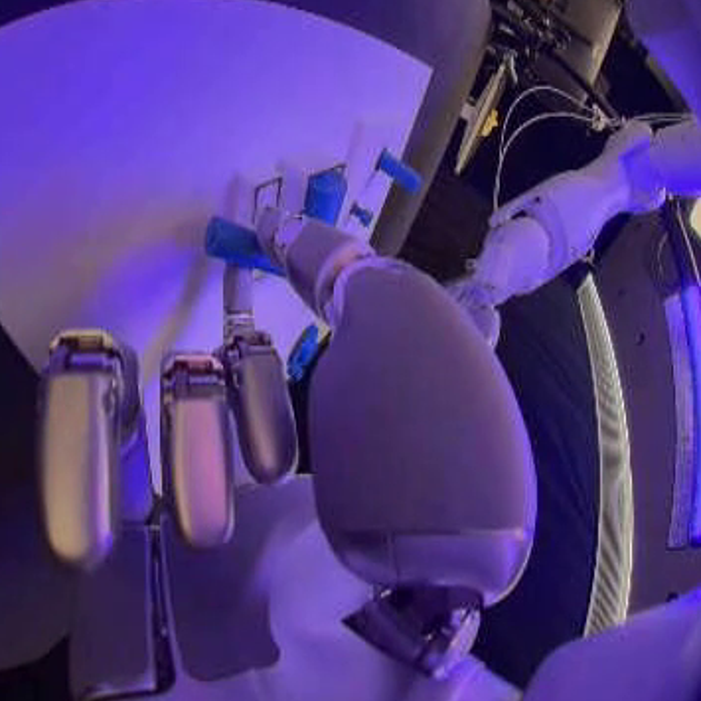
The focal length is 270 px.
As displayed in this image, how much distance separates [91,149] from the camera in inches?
1.77

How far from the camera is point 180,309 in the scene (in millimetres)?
123

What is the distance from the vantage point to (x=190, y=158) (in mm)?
82

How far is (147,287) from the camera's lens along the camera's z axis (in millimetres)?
95

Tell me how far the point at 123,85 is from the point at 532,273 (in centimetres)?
45.5

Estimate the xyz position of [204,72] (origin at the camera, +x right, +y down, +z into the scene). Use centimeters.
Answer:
(-4.9, -8.1, 6.5)

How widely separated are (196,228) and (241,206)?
2.6 cm

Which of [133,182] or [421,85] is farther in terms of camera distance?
[421,85]

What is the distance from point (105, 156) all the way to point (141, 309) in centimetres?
6.2

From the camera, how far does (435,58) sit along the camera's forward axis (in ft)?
0.78

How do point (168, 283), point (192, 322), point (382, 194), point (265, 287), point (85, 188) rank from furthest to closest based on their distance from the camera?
point (382, 194) → point (265, 287) → point (192, 322) → point (168, 283) → point (85, 188)

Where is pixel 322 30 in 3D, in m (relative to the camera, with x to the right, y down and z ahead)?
(-0.007, -0.131, 0.097)

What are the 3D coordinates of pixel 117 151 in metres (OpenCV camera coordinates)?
(-0.073, -0.052, 0.053)

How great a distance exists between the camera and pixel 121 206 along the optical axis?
65mm

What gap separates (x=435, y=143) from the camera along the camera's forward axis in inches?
18.16

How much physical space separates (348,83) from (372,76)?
3.2 cm

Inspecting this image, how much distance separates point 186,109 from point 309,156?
0.307 ft

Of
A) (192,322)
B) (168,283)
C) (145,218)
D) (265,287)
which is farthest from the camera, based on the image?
(265,287)

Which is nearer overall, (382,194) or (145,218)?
(145,218)

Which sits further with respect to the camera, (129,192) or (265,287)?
(265,287)

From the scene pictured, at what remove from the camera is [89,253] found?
0.201 ft

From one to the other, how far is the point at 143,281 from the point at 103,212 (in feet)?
0.12

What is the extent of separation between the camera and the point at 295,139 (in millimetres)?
130
